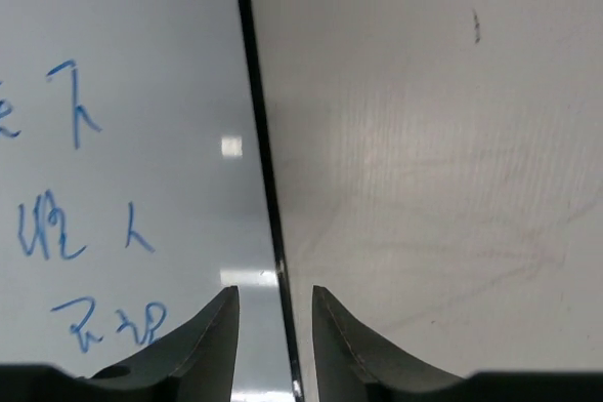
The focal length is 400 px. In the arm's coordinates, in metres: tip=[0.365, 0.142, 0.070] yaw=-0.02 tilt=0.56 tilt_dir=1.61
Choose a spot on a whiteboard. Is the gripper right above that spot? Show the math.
Whiteboard: at (108, 203)
Going straight down, the gripper lands at: (278, 246)
Error right in the picture ~ -0.089 m
Error up in the picture ~ 0.022 m
Picture right, in the arm's axes = (cos(yaw), sin(yaw)) = (cos(-0.02), sin(-0.02)) = (1.000, -0.020)
Picture up, in the arm's axes = (-sin(yaw), cos(yaw)) = (0.020, 1.000)
Move = error right * picture right + error up * picture up = -0.089 * (1.000, -0.020) + 0.022 * (0.020, 1.000) = (-0.089, 0.024) m
Target = tip + move = (0.365, 0.142) + (-0.089, 0.024) = (0.276, 0.166) m
Length of the move = sqrt((-0.089)**2 + 0.024**2) = 0.092 m
Lined up (within 0.02 m)? 0.092 >= 0.02, so no
